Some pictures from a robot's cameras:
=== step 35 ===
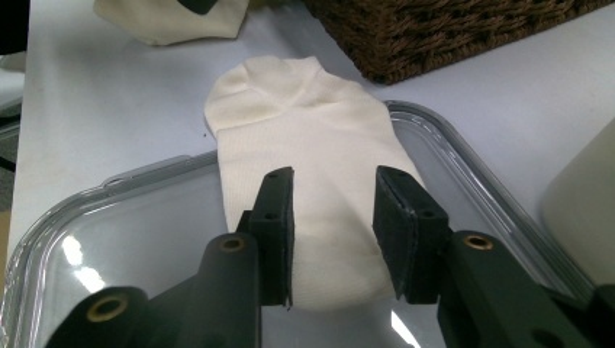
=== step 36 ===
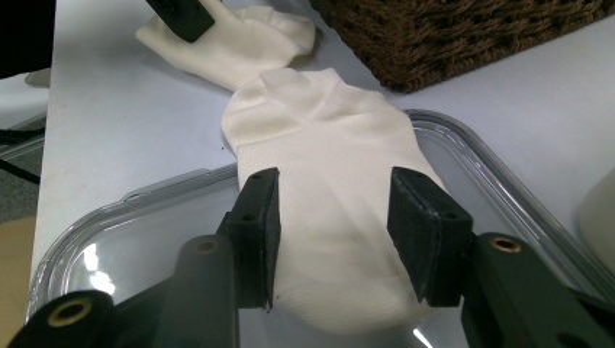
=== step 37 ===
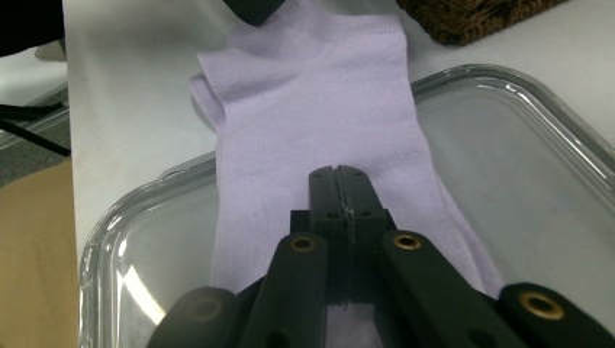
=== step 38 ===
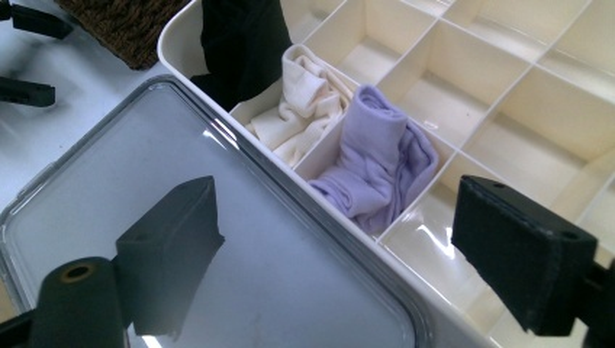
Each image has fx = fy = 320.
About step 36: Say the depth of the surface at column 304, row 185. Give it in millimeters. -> Its depth is about 121 millimeters.
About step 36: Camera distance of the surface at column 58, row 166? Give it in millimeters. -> I'd say 170 millimeters.
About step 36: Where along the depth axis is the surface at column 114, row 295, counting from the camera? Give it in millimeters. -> I'd say 122 millimeters.
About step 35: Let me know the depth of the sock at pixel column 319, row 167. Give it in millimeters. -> Close to 136 millimeters.
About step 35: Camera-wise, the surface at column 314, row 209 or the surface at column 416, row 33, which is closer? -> The surface at column 314, row 209 is nearer.
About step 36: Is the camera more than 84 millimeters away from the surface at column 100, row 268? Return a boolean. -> True
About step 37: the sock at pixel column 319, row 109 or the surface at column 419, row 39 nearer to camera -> The nearer one is the sock at pixel column 319, row 109.
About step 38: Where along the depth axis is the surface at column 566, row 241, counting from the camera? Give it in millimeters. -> Maybe 61 millimeters.
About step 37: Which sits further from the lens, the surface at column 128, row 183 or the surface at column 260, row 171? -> The more distant is the surface at column 128, row 183.
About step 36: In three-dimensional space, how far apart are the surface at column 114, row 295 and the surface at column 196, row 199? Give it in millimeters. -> ~50 millimeters
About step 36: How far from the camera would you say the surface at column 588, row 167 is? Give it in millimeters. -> 141 millimeters or so.
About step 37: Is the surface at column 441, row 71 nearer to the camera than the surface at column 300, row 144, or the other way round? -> I'd say the surface at column 300, row 144.
